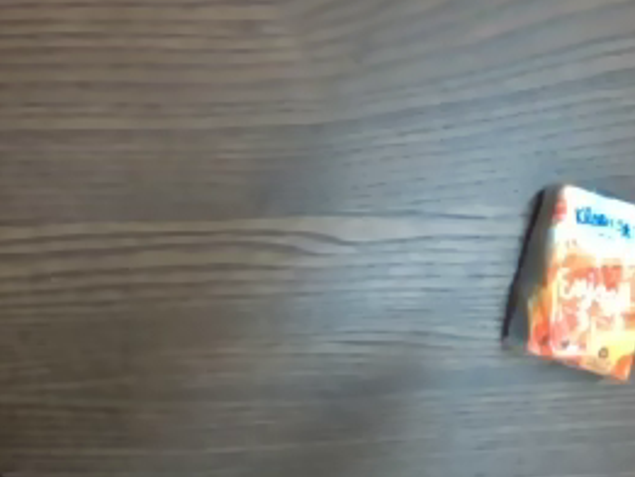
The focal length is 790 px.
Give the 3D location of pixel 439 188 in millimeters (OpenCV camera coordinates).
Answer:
(56, -22, 353)

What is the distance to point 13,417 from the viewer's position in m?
0.349

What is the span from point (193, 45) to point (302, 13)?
0.050 m

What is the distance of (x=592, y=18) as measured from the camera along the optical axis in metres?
0.359

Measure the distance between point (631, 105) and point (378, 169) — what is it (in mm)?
124

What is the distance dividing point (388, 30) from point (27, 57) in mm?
155

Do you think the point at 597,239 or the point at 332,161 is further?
the point at 332,161

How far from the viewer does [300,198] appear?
35.4 cm

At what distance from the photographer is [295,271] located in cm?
35.2

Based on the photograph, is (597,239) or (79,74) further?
(79,74)

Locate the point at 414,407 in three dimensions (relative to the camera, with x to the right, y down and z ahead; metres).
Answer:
(0.044, 0.075, 0.347)

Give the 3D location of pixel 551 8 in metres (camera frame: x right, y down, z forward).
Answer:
(0.110, -0.108, 0.359)

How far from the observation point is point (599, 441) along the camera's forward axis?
1.130ft

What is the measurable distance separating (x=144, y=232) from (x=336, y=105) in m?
0.099

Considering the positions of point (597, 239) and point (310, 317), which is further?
point (310, 317)

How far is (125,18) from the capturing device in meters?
0.360

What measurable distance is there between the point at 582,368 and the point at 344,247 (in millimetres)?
121

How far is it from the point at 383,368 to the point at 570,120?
14.3 centimetres

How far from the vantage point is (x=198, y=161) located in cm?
35.5

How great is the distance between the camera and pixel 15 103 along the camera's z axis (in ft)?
1.174

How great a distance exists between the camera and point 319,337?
349mm
